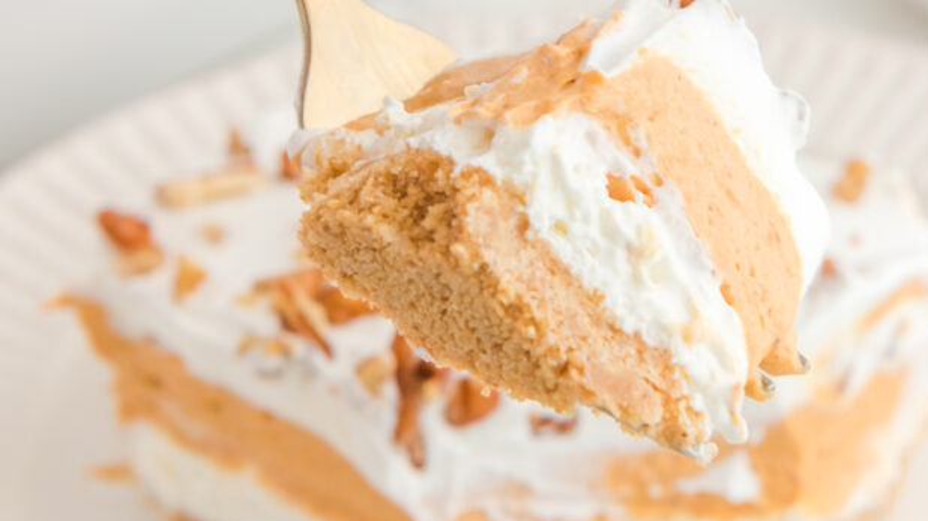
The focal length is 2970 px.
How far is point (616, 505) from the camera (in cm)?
31.8
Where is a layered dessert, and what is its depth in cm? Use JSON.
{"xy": [488, 464], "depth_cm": 31.2}
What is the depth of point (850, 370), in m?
0.319
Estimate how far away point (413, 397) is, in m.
0.311
